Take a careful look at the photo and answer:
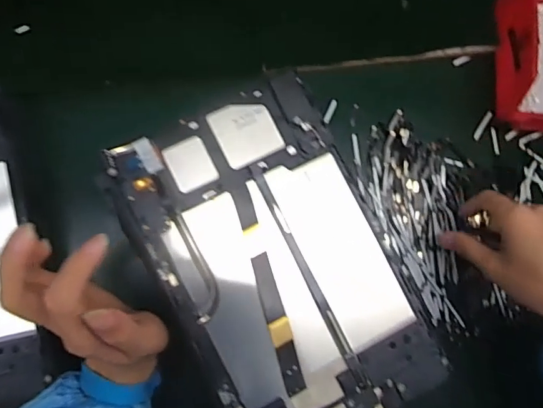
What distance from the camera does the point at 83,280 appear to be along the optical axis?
0.241m

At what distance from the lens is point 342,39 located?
0.473m

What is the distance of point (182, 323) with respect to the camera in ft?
0.989

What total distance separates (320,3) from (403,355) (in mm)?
335

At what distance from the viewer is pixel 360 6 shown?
46.8 cm

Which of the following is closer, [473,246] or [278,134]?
[278,134]

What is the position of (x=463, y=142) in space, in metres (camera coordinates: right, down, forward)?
(0.189, -0.060, 0.464)

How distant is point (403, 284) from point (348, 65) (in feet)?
0.739

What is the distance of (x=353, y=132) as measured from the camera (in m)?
0.447

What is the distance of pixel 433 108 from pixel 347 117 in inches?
3.47

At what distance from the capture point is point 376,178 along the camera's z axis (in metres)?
0.444

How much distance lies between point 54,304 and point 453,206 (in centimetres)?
35.8

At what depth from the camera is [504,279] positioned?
13.84 inches

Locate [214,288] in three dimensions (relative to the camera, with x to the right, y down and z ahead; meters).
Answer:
(-0.038, 0.057, 0.310)

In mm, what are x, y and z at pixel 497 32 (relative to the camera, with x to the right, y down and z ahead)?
(226, -171, 477)

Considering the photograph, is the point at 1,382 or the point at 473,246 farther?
the point at 473,246

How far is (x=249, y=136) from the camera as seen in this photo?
327 mm

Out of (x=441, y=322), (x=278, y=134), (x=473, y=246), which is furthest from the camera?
(x=441, y=322)

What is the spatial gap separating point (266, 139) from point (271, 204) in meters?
0.046

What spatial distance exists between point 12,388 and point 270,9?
39.2 centimetres

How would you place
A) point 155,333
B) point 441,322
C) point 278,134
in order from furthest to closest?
point 441,322 > point 278,134 > point 155,333

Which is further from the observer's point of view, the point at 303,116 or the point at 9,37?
the point at 9,37

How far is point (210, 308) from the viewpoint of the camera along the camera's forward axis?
30.6 cm
